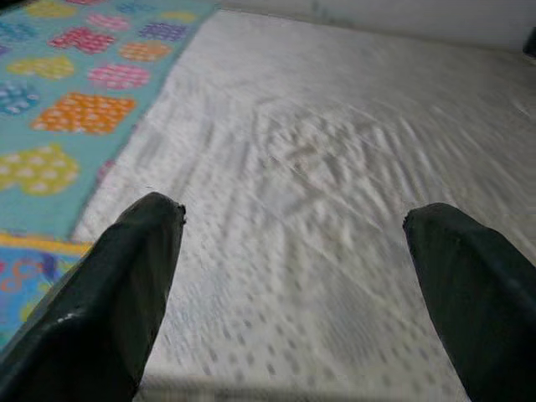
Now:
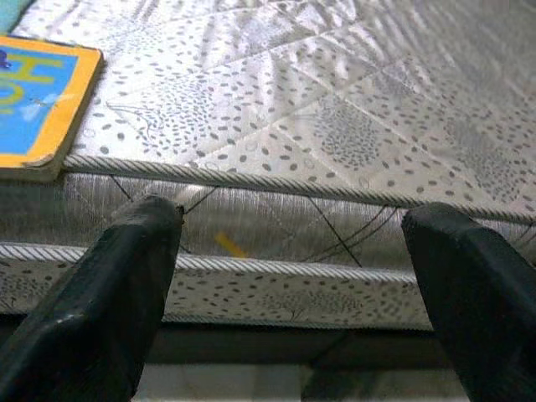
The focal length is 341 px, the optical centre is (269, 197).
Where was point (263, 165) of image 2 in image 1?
[268, 367]
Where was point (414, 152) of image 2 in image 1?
[414, 338]
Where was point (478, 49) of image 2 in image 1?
[486, 193]
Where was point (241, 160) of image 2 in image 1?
[249, 362]
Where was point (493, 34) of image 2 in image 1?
[503, 170]
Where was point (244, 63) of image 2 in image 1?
[259, 241]
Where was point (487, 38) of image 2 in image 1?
[496, 177]
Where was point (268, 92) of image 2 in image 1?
[278, 275]
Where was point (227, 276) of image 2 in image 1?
out of view
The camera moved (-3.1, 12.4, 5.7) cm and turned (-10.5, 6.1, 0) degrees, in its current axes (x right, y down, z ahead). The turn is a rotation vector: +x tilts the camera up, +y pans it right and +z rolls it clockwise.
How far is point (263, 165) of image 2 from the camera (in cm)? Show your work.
Match in image 1: (268, 367)
Lens distortion: small
Corrected for the turn = (268, 367) rotated by (10.5, -6.1, 0) degrees = (233, 295)
Shift in y = 295 - 165 = 130 px
Pixels from centre = 295 - 197 = 98 px
Depth = (focal length * move down - pixels from centre * move ahead) / shift = (341 * 12.4 - 98 * 5.7) / 130 = (4228.4 - 558.6) / 130 = 3669.8 / 130 = 28.2 cm
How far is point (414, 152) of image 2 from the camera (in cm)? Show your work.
Match in image 1: (414, 338)
Lens distortion: small
Corrected for the turn = (414, 338) rotated by (10.5, -6.1, 0) degrees = (366, 266)
Shift in y = 266 - 152 = 114 px
Pixels from centre = 266 - 197 = 69 px
Depth = (focal length * move down - pixels from centre * move ahead) / shift = (341 * 12.4 - 69 * 5.7) / 114 = (4228.4 - 393.3) / 114 = 3835.1 / 114 = 33.6 cm
